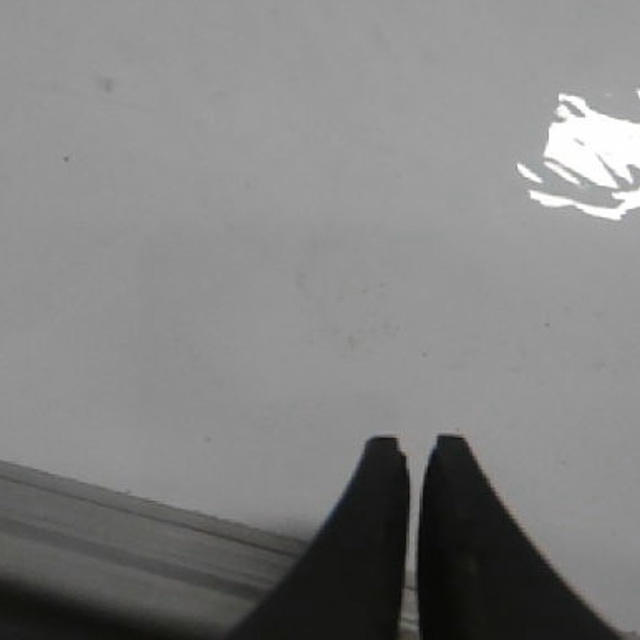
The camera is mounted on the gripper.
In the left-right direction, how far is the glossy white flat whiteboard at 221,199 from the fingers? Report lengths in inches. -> 1.7 in to the left
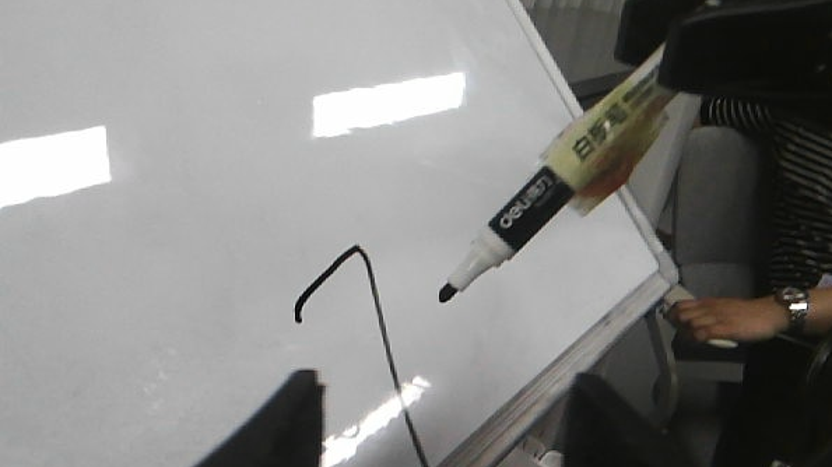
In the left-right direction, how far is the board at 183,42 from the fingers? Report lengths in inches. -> 4.9 in to the left
